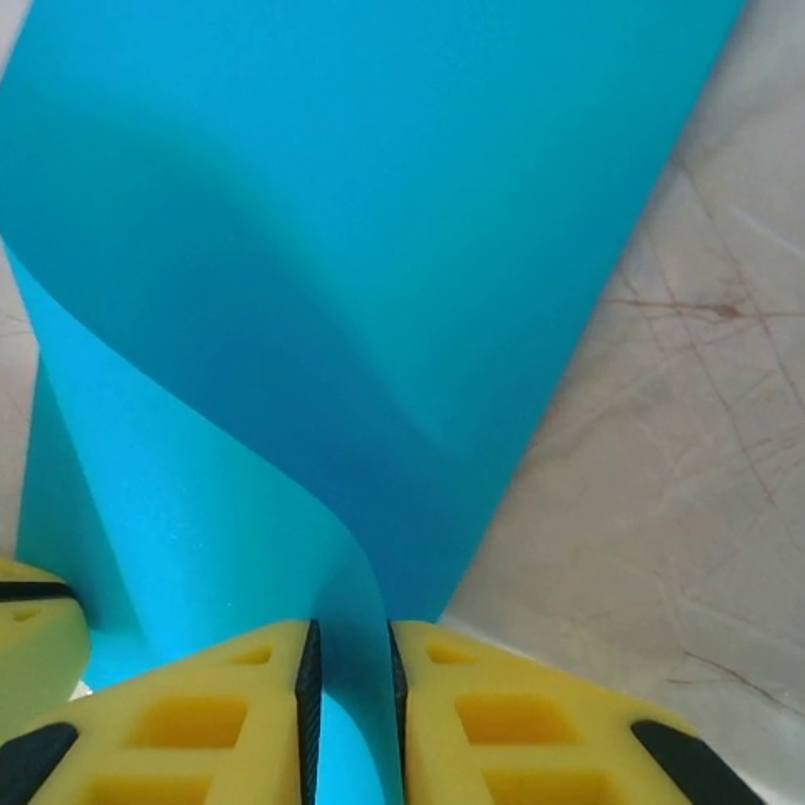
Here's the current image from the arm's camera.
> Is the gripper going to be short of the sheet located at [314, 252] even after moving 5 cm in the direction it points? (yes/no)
no
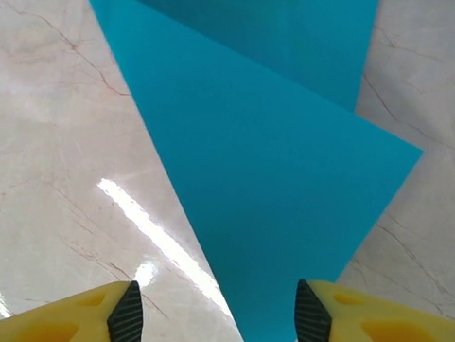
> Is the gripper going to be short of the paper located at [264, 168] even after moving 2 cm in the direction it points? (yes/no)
yes
